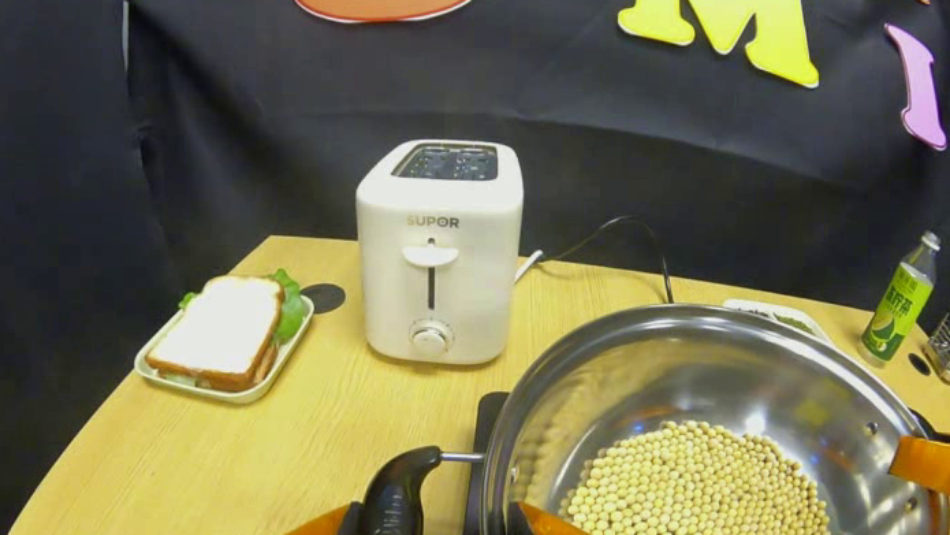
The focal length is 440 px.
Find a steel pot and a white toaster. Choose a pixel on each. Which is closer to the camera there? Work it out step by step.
Steel pot: at (662, 364), depth: about 23.9 cm
White toaster: at (443, 193), depth: about 28.7 cm
Comparison: 23.9 < 28.7
Closer to the camera: steel pot
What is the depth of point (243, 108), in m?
0.499
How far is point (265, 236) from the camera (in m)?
0.633
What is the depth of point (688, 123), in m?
0.479
